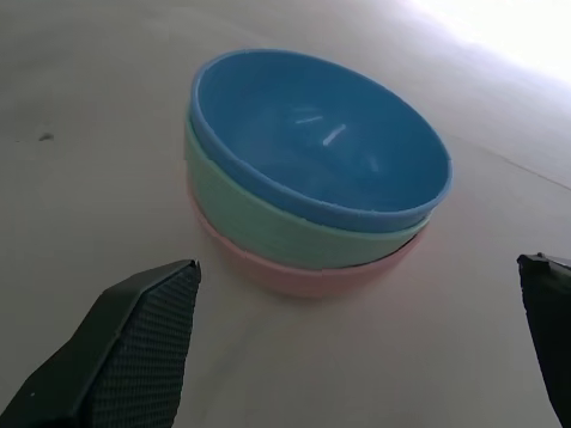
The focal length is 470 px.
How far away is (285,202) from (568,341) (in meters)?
0.119

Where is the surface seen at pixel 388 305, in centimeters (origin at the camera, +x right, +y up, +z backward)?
(5.4, -4.8, -24.3)

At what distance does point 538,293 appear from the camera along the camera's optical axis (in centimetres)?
8.7

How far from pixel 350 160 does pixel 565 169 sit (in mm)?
224

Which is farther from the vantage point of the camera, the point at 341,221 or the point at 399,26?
the point at 399,26

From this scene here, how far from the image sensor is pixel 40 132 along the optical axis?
30.1cm

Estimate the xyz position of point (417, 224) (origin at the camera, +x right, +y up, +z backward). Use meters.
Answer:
(0.057, -0.004, -0.201)

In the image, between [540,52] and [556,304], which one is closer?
[556,304]

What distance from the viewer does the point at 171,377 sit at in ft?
0.273

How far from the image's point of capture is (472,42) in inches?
21.68

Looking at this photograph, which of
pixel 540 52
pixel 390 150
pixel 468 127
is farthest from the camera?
pixel 540 52

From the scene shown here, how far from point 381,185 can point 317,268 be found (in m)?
0.086

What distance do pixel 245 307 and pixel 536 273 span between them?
0.524 feet

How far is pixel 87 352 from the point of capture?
0.218 ft

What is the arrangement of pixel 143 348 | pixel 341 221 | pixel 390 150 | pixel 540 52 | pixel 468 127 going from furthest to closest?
pixel 540 52 → pixel 468 127 → pixel 390 150 → pixel 341 221 → pixel 143 348

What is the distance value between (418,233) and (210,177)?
0.329ft

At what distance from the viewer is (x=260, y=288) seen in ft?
0.780

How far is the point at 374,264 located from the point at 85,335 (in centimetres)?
15.6

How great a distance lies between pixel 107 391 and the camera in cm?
6.4

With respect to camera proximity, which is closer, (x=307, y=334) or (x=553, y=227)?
(x=307, y=334)

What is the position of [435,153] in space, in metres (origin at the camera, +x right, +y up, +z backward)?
(0.078, 0.032, -0.242)

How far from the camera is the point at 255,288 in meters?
0.238

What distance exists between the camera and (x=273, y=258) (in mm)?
203
